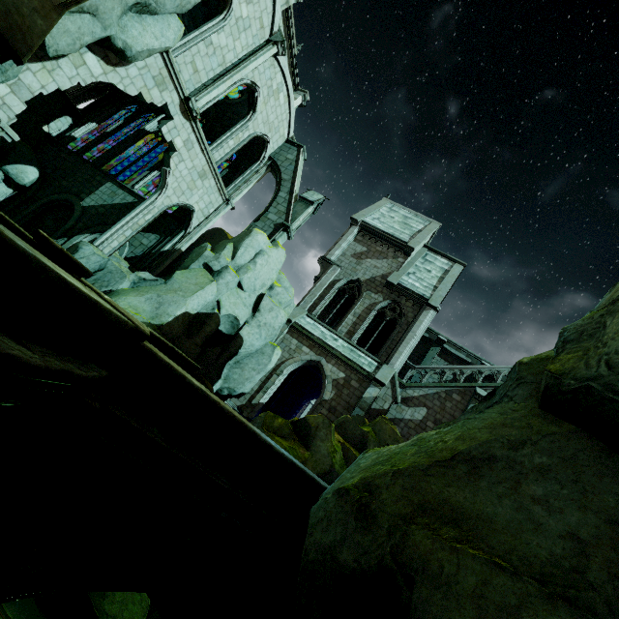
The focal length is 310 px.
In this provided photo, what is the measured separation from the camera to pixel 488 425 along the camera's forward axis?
4254mm

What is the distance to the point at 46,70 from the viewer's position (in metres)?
9.92

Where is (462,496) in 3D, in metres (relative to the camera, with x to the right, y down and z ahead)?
(1.74, 2.13, 3.52)

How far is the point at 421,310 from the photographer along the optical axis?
2053cm

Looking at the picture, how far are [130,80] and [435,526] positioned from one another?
53.4 ft

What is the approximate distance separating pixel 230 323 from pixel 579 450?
13910 mm

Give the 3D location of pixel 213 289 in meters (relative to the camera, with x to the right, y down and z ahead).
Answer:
(-4.38, -0.90, 14.08)

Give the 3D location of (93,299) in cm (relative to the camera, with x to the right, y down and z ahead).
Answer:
(-248, -12, 355)

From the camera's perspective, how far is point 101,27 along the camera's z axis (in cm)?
981

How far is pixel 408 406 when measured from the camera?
61.2 ft

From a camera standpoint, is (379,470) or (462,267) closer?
(379,470)

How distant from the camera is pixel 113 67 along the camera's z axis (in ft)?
37.0

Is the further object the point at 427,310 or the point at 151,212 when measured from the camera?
the point at 427,310

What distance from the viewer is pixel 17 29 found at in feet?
18.2

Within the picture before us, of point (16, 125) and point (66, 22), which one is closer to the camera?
point (66, 22)

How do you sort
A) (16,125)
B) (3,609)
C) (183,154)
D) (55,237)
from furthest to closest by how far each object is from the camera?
(16,125) → (55,237) → (183,154) → (3,609)

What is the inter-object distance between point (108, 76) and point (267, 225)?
8944mm

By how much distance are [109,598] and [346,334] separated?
15629 millimetres

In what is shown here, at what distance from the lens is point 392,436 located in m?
14.4

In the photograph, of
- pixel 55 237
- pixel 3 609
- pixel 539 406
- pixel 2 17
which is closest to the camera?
pixel 539 406

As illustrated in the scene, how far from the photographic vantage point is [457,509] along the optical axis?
3.40m

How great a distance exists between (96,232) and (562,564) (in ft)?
75.9

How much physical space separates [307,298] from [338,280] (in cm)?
268
